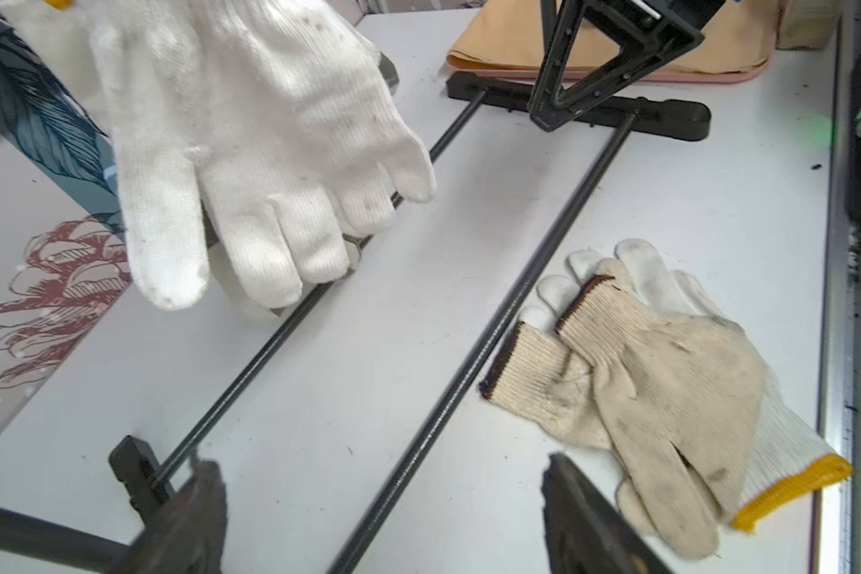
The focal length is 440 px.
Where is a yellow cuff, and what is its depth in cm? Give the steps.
Pixel: (830, 470)
Opposite edges: (732, 525), (846, 460)
Size in pixels = sqrt((846 - 732)^2 + (525 - 460)^2) = 131 px
True size ≈ 7.5 cm
Depth = focal length * true size / size in pixels = 440 * 7.5 / 131 = 25.2 cm
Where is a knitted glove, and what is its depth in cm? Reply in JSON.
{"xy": [251, 119], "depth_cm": 22.2}
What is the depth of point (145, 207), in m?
0.198
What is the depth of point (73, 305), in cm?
61.4
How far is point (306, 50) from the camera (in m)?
0.203
